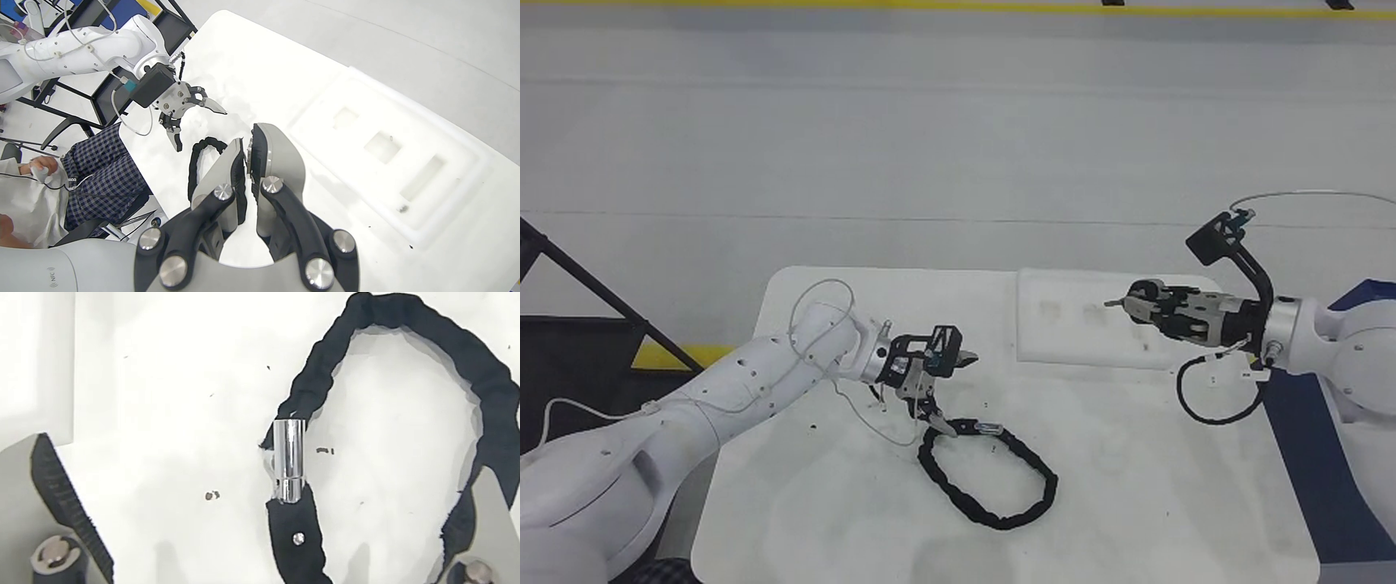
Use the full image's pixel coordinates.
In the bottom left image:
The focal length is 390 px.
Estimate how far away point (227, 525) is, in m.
0.245
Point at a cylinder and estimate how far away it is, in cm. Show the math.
Location: (288, 461)
Opposite edges: (288, 419), (288, 503)
Apparent span = 503 - 419 = 84 px
Real span ≈ 5.0 cm
Distance = focal length × real span / apparent span = 390 × 5.0 / 84 = 23.2 cm
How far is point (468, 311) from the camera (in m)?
0.305
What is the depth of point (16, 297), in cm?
27.9
